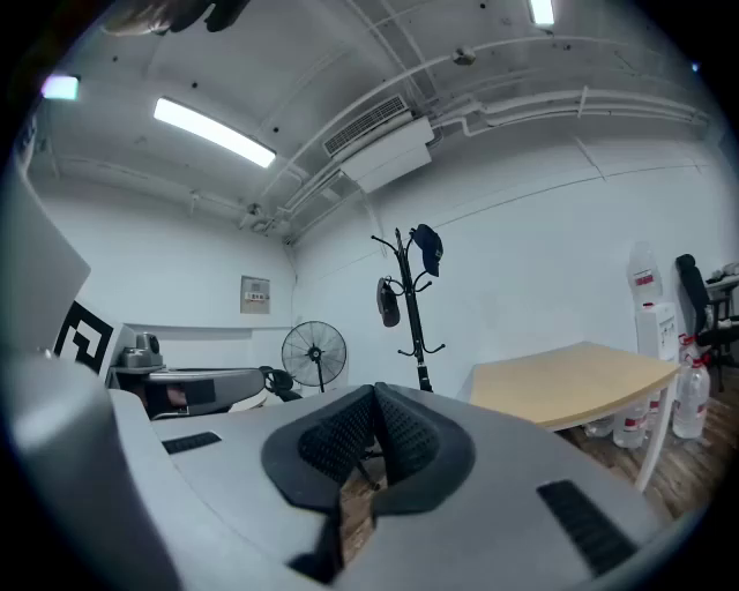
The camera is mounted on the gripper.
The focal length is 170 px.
depth at the surface at x=298, y=209 (meters)	2.48
depth at the surface at x=509, y=167 (meters)	1.30
depth at the surface at x=462, y=268 (meters)	1.56
depth at the surface at x=357, y=328 (meters)	2.20
depth at the surface at x=343, y=308 (meters)	2.37
depth at the surface at x=408, y=266 (meters)	0.97
